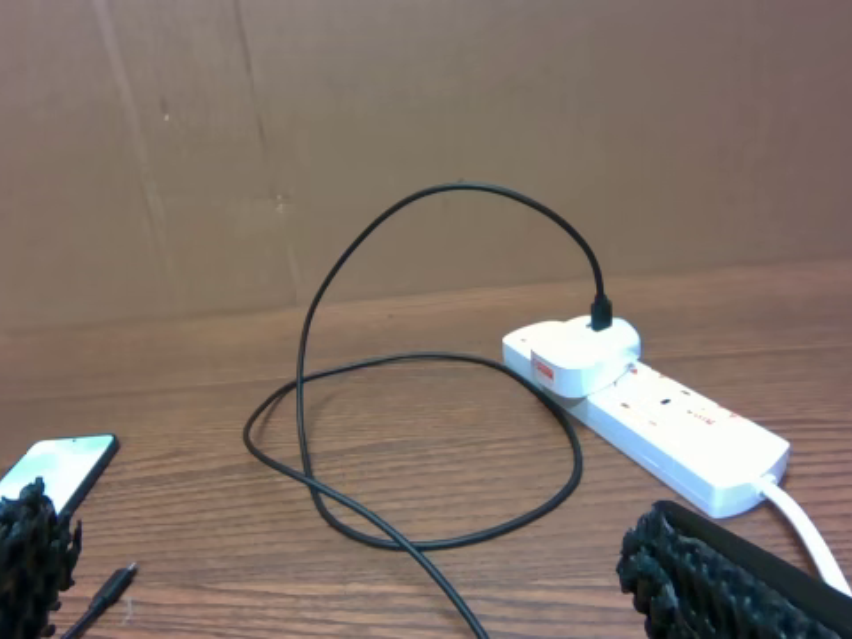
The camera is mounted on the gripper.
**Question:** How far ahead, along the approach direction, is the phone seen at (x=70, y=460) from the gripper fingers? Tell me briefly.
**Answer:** To be level with the phone seen at (x=70, y=460), the gripper must still advance 27.6 centimetres.

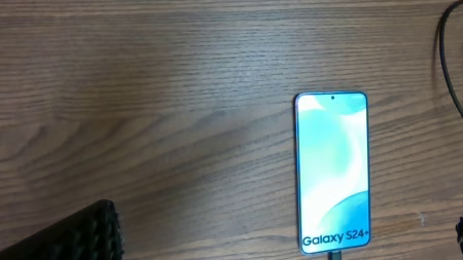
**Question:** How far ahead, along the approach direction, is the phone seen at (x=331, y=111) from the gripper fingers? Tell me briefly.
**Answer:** To be level with the phone seen at (x=331, y=111), the gripper must still advance 21.9 centimetres.

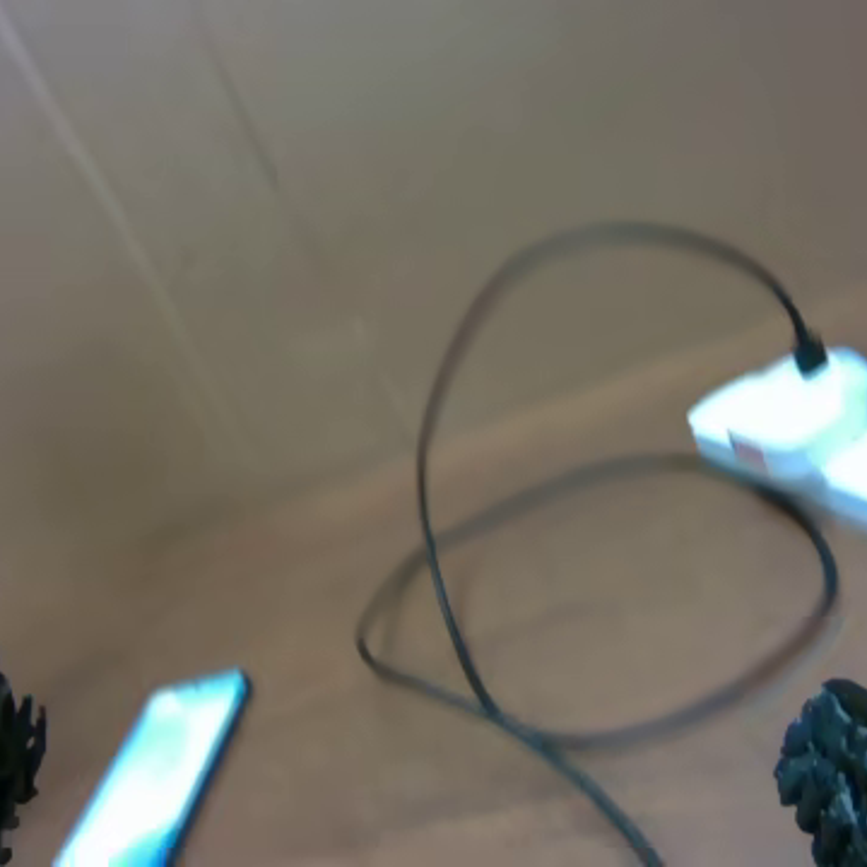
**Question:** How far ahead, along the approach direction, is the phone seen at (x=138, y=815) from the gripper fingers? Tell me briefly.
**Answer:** To be level with the phone seen at (x=138, y=815), the gripper must still advance 20.8 centimetres.

